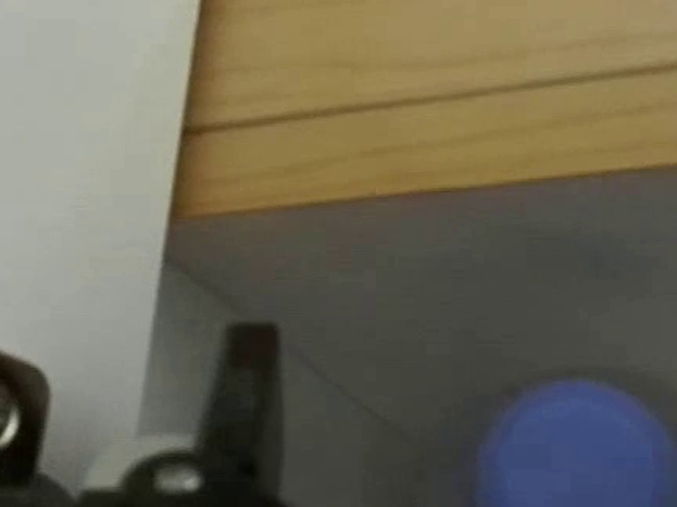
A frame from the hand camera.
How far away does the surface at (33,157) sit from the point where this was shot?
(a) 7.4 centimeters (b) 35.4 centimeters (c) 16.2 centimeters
c
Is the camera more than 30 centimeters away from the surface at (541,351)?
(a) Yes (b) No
b
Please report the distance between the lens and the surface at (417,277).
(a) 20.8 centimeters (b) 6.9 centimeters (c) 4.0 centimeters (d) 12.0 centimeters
a
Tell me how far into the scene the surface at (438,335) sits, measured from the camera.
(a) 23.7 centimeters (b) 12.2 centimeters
a
